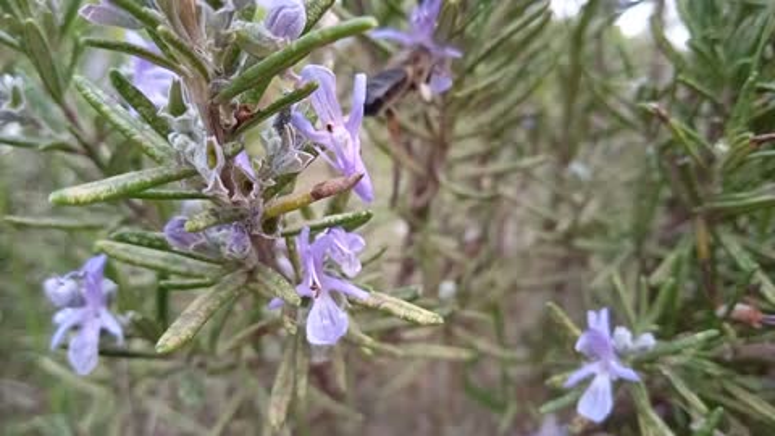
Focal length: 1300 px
**Question:** camera to the flower petal at (84,346) distance pls
Measure in centimeters. Number only.
**Answer:** 19.7

**Question:** What's the z-distance of the green leaf at (291,57) from the camera? Measure in centimeters. Number only.
**Answer:** 16.2

**Question:** Which is nearer to us in this shot, the insect at (399,81) or point (268,186)?
**Answer:** point (268,186)

**Question:** Compute the depth of point (167,7) in camera coordinates. Measure in centimeters. Number only.
**Answer:** 16.6

**Question:** Can you tell if point (8,362) is more than 40 centimetres away from the camera? Write 1 for yes and 0 for no.
**Answer:** 0

**Question:** I want to know how far point (467,262) is from the camera. Measure in centimeters. Number only.
**Answer:** 26.7

